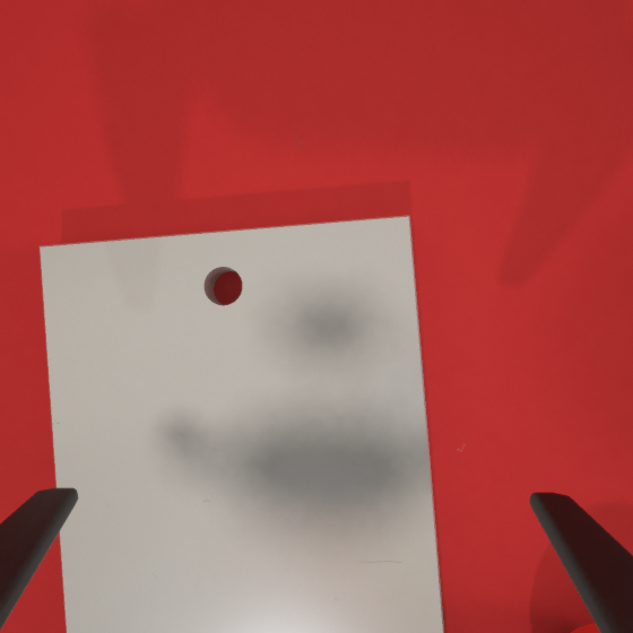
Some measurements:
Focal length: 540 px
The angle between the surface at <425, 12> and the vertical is 90°.
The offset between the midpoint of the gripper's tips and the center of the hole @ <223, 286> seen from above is 5.4 cm.
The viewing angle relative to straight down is 2°.
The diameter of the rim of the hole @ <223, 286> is 1.1 cm.
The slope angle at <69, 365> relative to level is 0°.
